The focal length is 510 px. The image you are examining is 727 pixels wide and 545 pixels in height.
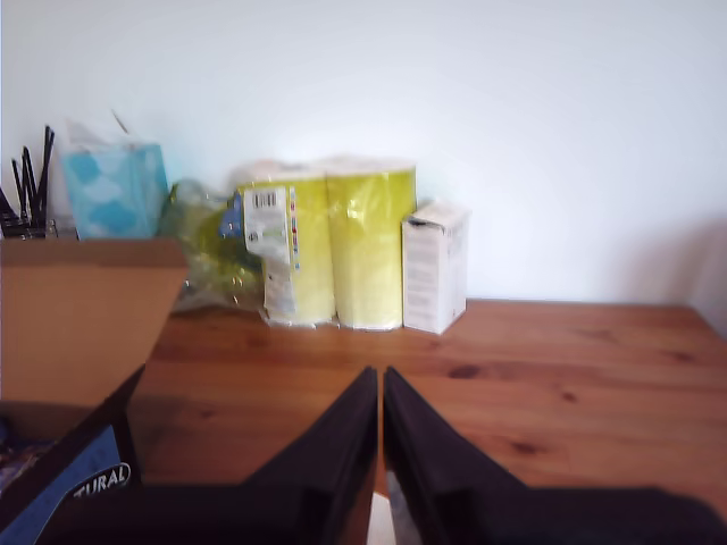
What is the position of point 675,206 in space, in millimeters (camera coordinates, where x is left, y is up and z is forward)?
(-396, 90, 674)

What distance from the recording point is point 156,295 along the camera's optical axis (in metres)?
0.448

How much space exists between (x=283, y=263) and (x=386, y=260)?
132 mm

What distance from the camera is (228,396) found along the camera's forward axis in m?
0.548

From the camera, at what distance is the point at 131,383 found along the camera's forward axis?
15.01 inches

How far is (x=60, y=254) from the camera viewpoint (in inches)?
19.16

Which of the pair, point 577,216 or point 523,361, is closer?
point 523,361

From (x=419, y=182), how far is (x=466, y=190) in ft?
0.214

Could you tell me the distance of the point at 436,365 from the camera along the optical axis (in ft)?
1.939

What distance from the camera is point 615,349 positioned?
611mm

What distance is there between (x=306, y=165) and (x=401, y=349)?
0.285 m

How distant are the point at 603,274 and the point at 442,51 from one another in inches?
14.74

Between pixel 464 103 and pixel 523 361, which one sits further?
pixel 464 103

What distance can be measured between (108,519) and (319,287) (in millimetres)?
629

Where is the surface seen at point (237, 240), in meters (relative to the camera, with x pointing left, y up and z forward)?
(0.191, 0.050, 0.735)

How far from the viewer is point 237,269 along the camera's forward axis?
0.758 meters

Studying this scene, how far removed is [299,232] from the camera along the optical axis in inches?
25.15

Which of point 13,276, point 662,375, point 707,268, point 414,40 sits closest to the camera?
point 13,276

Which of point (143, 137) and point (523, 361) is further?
point (143, 137)

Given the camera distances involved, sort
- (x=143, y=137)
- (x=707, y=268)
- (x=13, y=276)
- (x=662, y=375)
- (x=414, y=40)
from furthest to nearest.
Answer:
1. (x=143, y=137)
2. (x=707, y=268)
3. (x=414, y=40)
4. (x=662, y=375)
5. (x=13, y=276)

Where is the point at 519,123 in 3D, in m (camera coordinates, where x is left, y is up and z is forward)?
(-0.192, 0.197, 0.666)

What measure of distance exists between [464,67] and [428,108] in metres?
0.065

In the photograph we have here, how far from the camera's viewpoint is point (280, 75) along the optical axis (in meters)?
0.694
